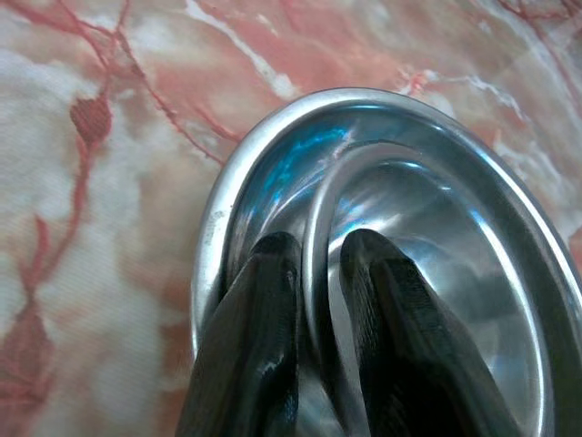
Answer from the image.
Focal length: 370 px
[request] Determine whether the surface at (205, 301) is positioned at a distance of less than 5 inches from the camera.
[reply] yes
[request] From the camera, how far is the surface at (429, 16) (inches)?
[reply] about 12.4 inches
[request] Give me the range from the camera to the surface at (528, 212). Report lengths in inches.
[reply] about 6.6 inches
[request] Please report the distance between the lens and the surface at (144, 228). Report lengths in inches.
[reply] about 5.1 inches
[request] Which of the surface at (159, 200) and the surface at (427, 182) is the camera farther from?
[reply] the surface at (427, 182)
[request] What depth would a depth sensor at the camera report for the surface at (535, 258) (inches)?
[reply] about 6.5 inches
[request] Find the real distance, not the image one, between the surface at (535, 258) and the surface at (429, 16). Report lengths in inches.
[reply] about 9.5 inches
